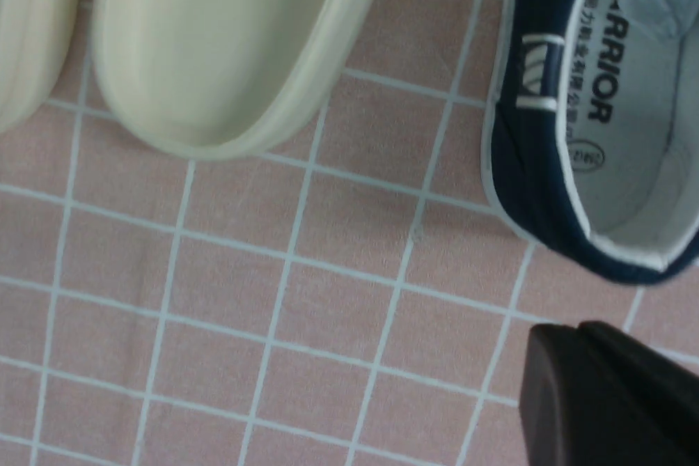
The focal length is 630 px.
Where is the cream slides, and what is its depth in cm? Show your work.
Position in the image: (208, 48)
Edges: (93, 63), (344, 63)
Size in pixels = 344 - 93 = 251 px
True size ≈ 9.3 cm
Depth = focal length · true size / size in pixels = 630 · 9.3 / 251 = 23.3 cm
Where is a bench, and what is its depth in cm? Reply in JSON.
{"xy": [208, 299], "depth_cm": 28.6}
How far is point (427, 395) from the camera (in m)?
0.288
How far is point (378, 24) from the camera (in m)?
0.256
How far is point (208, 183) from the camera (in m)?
0.274
